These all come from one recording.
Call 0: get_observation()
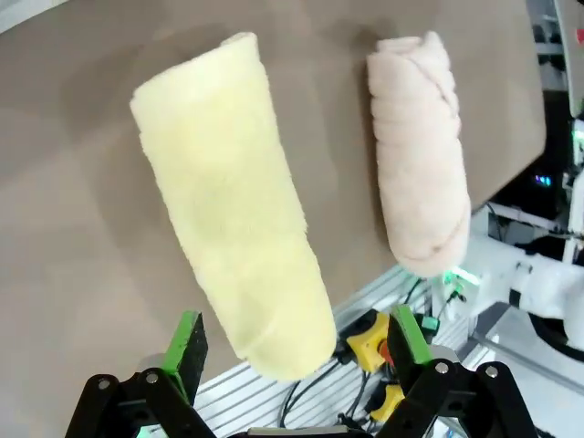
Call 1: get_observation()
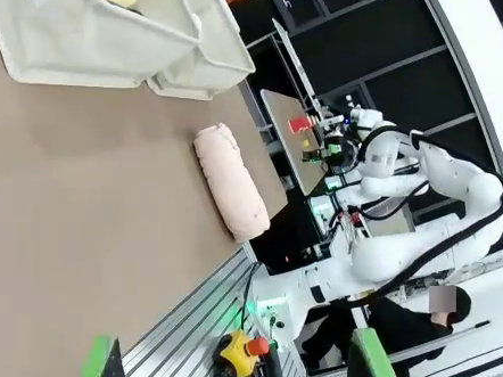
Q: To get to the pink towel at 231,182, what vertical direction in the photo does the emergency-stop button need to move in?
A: up
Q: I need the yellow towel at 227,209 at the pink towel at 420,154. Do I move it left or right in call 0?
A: right
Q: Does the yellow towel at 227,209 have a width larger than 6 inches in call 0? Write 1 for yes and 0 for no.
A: 0
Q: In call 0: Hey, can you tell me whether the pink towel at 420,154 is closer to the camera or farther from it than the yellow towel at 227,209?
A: farther
